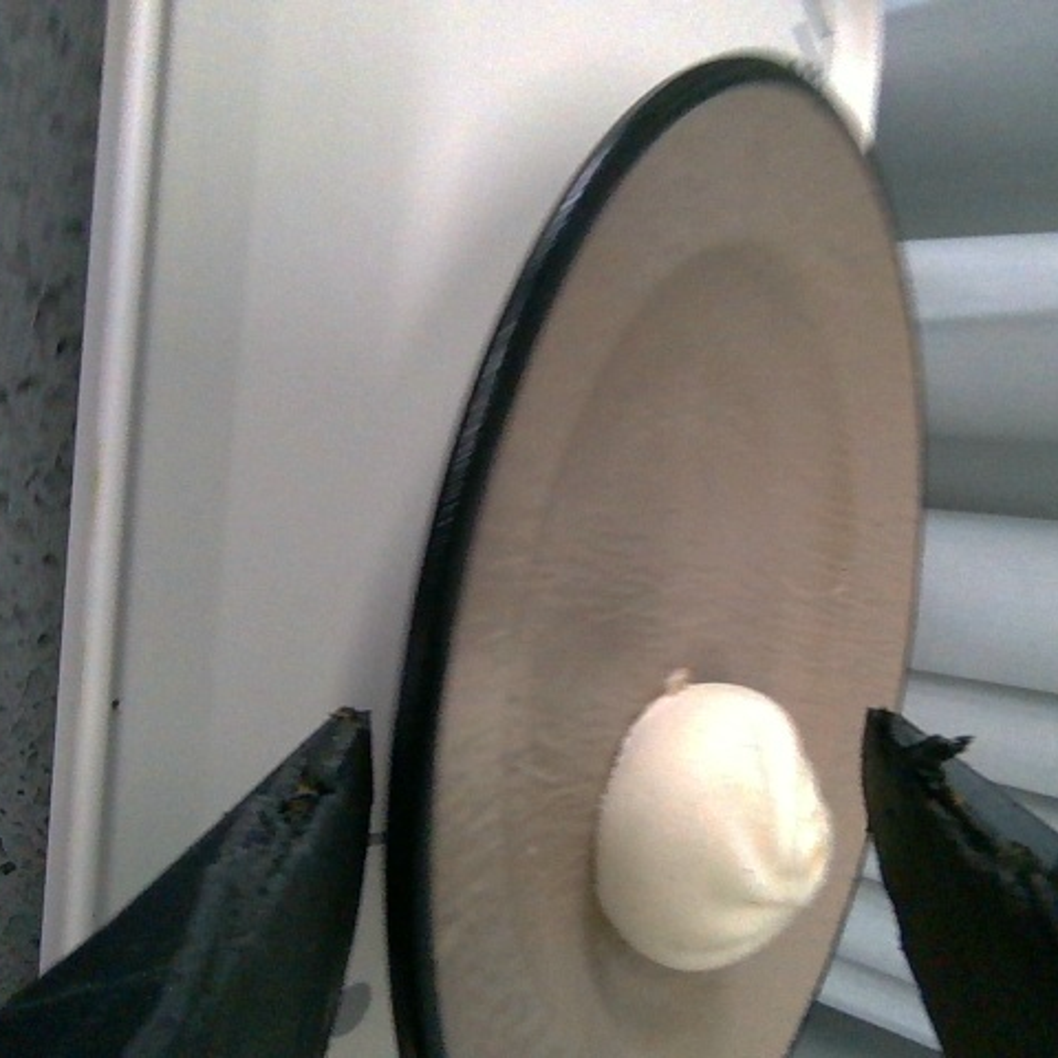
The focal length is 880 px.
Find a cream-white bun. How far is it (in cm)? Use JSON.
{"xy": [713, 827], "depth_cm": 16.1}
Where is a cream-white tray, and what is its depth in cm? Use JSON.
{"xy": [247, 439], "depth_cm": 12.4}
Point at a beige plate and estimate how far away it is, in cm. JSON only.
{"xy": [708, 461], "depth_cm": 19.3}
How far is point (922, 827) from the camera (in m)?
0.09
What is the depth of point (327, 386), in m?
0.14
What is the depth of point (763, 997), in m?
0.21
